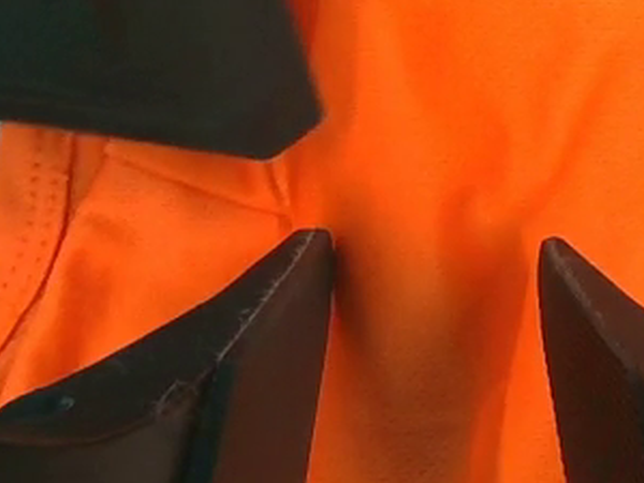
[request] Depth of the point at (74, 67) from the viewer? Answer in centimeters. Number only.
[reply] 9.4
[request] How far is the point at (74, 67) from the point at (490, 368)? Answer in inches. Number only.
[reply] 3.7
